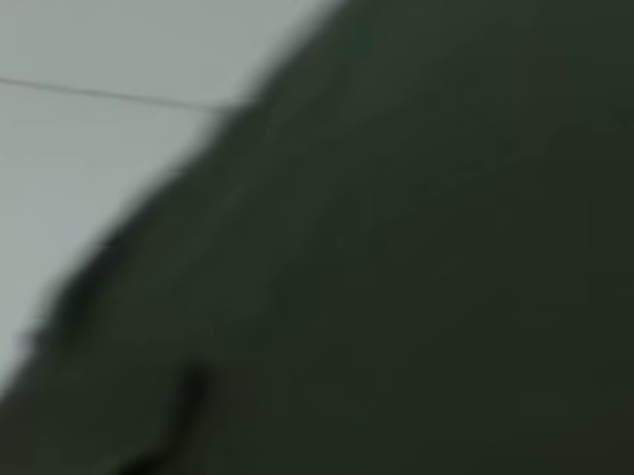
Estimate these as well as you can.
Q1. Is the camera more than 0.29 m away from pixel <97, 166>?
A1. Yes.

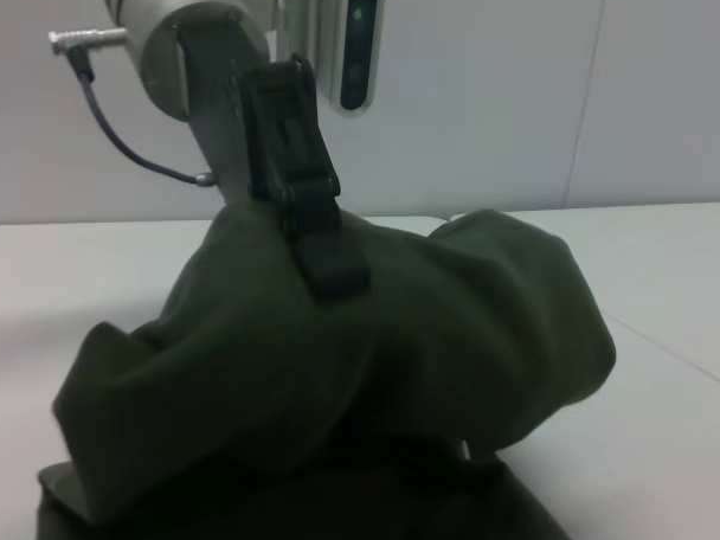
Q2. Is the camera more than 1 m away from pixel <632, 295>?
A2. No.

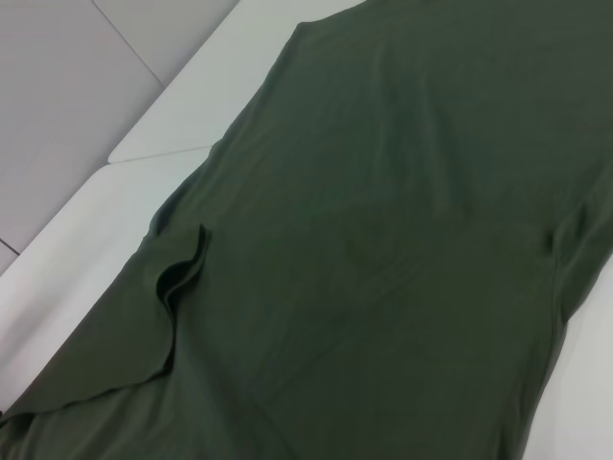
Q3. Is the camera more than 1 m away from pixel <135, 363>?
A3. No.

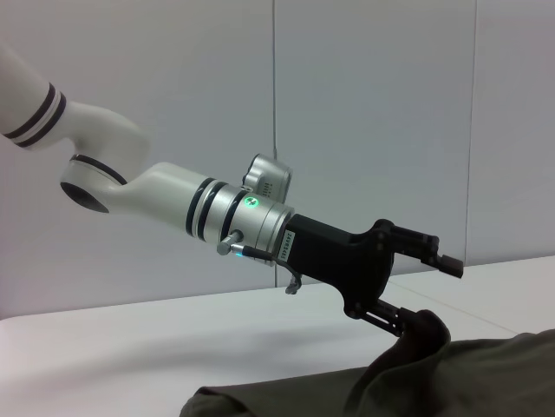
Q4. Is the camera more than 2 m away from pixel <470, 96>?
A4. No.

